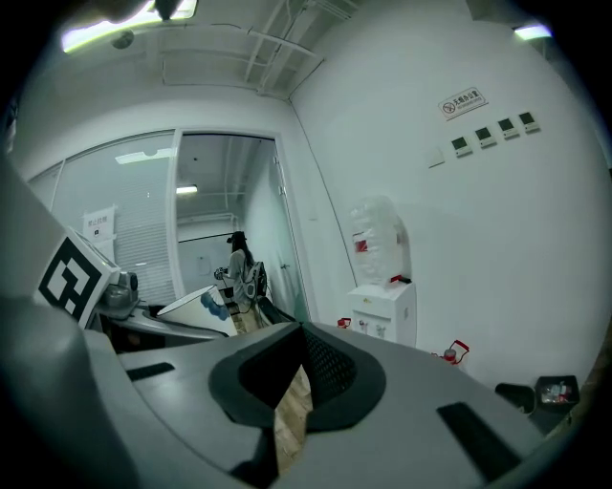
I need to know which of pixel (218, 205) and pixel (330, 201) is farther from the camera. Of the two, pixel (218, 205) and pixel (330, 201), the farther is pixel (218, 205).
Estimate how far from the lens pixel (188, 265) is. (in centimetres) Pixel (188, 265) is at a depth of 185.2 cm.
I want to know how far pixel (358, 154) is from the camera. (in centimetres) The distance between the lens and pixel (358, 154) is 87.9 cm.
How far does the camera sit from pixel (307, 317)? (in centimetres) From the lens, pixel (307, 317) is about 120.4 cm away.
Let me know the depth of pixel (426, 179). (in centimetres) The distance from the camera to pixel (426, 179) is 58.2 cm.
